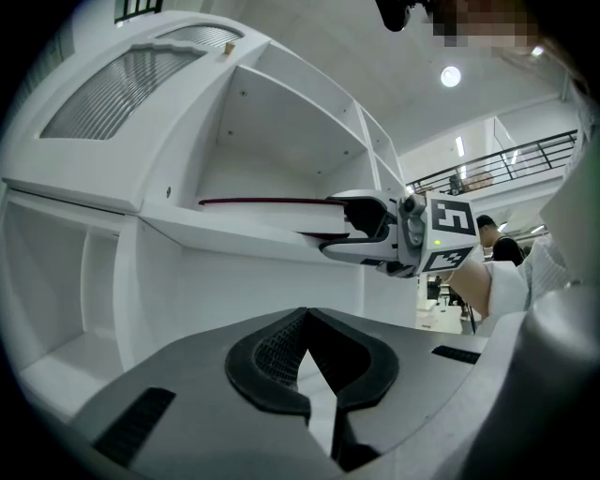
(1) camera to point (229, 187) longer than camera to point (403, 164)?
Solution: no
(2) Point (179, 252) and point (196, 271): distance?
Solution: 63 mm
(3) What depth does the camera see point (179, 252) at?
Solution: 243 mm
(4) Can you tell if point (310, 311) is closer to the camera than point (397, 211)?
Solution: yes
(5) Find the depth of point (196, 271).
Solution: 284 mm
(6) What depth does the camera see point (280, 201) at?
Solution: 184 mm
